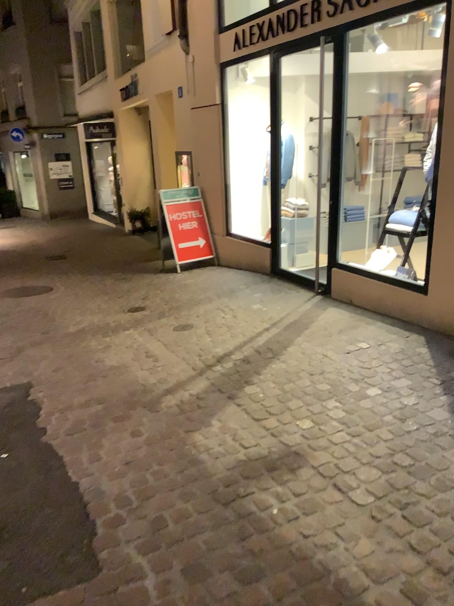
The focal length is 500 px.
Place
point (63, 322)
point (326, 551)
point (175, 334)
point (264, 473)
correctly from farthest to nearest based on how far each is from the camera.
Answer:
point (63, 322)
point (175, 334)
point (264, 473)
point (326, 551)

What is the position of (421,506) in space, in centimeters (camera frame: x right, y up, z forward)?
(79, -85, 204)

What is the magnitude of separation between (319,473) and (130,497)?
86 cm

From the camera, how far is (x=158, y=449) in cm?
259

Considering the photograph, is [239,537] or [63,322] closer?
[239,537]

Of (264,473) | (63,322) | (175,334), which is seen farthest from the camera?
(63,322)

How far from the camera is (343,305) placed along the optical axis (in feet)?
15.9

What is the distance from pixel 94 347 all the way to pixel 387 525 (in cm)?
286

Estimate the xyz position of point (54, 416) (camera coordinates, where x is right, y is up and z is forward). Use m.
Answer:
(-1.03, -0.72, 3.01)

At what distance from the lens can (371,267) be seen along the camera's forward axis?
478 centimetres

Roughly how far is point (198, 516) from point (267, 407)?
1.02 metres

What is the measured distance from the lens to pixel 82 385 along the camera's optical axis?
11.3 ft

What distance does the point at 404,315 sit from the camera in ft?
14.1

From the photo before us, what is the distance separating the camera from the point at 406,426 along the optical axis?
105 inches

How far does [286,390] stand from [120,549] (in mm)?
1545

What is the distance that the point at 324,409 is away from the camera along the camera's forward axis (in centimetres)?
291

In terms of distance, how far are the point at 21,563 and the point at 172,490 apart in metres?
0.66

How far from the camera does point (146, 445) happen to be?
8.68ft

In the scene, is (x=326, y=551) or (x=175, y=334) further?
(x=175, y=334)

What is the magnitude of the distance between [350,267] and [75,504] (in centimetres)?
353

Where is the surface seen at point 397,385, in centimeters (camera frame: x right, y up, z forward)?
(107, -56, 315)

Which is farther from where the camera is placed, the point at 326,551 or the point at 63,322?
the point at 63,322

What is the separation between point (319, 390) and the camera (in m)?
3.15
